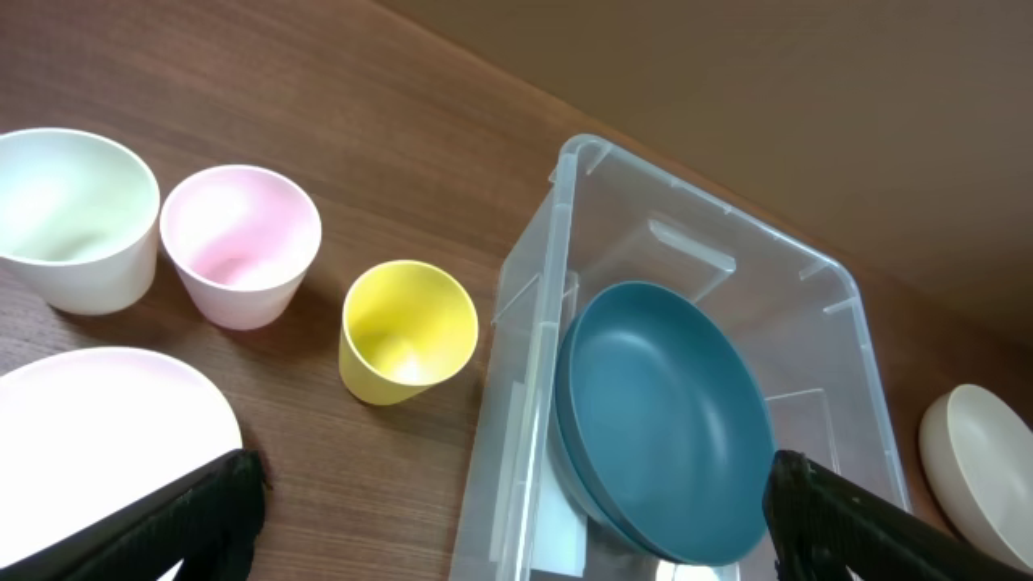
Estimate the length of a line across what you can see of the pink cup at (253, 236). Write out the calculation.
Real size ≈ 7.7 cm
Edges: (181, 275), (314, 205)
Size in pixels = √((314 − 181)² + (275 − 205)²) = 150 px
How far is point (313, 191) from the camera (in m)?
0.397
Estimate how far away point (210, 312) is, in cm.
30.3
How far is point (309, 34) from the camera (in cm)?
46.4
